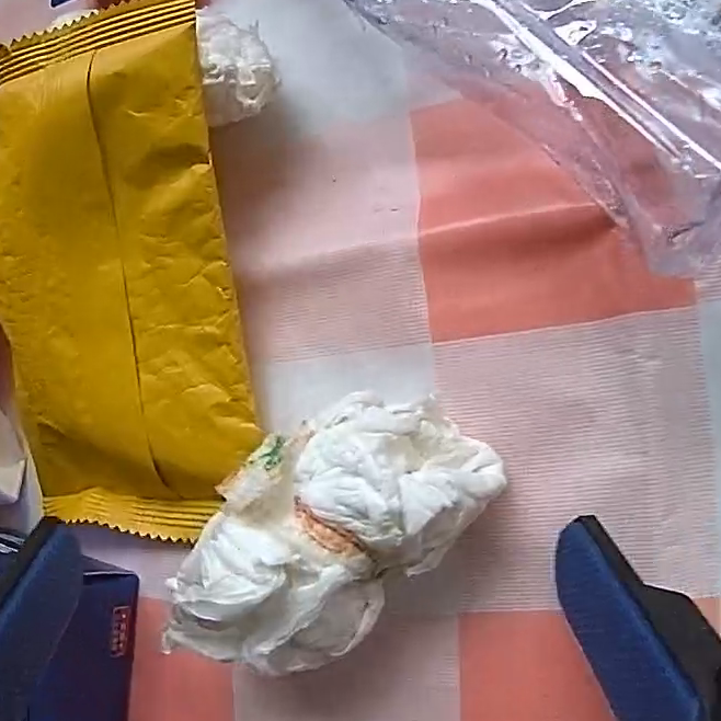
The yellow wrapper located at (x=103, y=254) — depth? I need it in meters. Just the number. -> 0.152
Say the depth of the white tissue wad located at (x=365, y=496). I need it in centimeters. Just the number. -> 11.0
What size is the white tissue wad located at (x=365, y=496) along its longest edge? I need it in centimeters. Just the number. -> 6.5
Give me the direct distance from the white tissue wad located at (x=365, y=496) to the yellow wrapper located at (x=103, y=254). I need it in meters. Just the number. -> 0.086
